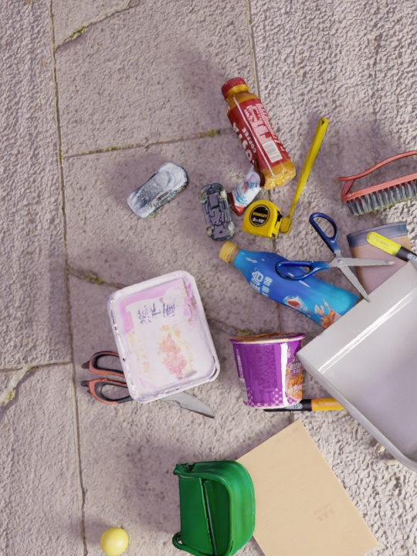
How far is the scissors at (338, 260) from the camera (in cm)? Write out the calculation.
Edge pixels: (313, 213), (388, 265)
Real size across the line of sight: about 13.2 cm
Size in the image = sqrt((388 - 313)^2 + (265 - 213)^2) = 91 px
Focal length: about 710 px
Distance from the camera = focal length * real size / size in the image = 710 * 13.2 / 91 = 103.0 cm
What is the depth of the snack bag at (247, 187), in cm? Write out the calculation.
Edge pixels: (259, 175), (232, 209)
Real size across the line of sight: about 6.6 cm
Size in the image = sqrt((259 - 232)^2 + (209 - 175)^2) = 43 px
Distance from the camera = focal length * real size / size in the image = 710 * 6.6 / 43 = 109.0 cm
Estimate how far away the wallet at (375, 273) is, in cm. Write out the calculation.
Edge pixels: (356, 231), (371, 292)
Real size across the line of sight: about 9.3 cm
Size in the image = sqrt((371 - 356)^2 + (292 - 231)^2) = 63 px
Distance from the camera = focal length * real size / size in the image = 710 * 9.3 / 63 = 104.8 cm
